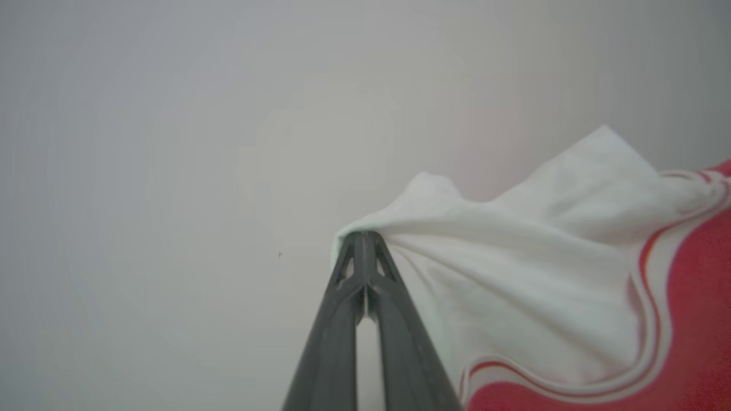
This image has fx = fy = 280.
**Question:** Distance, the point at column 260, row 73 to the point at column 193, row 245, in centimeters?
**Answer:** 20.8

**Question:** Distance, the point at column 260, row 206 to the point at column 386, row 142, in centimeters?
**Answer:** 16.7

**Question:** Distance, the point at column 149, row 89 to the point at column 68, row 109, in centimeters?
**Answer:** 8.6

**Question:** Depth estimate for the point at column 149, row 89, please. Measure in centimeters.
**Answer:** 29.8

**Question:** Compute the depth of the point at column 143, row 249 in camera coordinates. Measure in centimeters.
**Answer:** 30.4

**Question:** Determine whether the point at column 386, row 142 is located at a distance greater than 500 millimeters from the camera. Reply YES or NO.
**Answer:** NO

